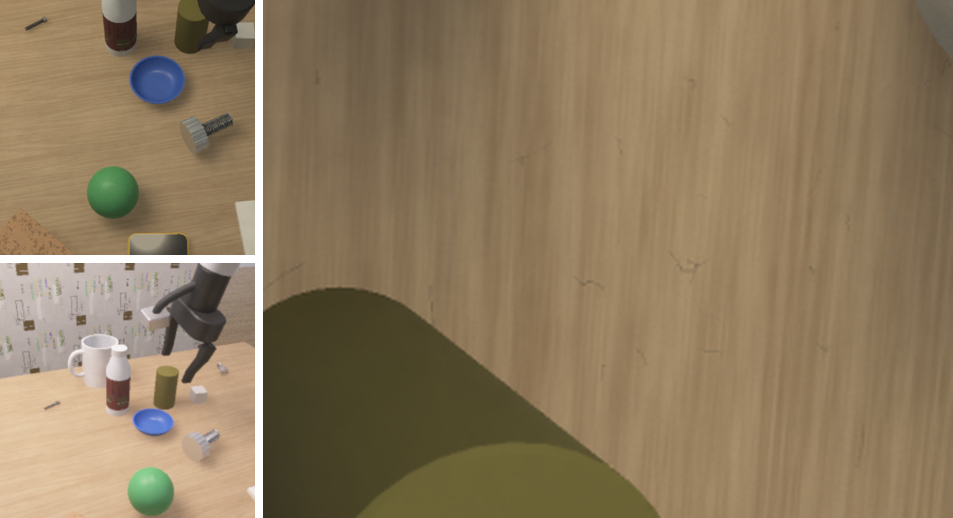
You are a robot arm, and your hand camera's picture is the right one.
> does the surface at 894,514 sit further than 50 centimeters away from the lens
No
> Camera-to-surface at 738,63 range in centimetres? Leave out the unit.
23.8
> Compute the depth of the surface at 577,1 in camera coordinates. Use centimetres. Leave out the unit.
22.3
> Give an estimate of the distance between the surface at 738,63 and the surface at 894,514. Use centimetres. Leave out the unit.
9.8
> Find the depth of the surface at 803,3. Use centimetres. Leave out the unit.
24.2
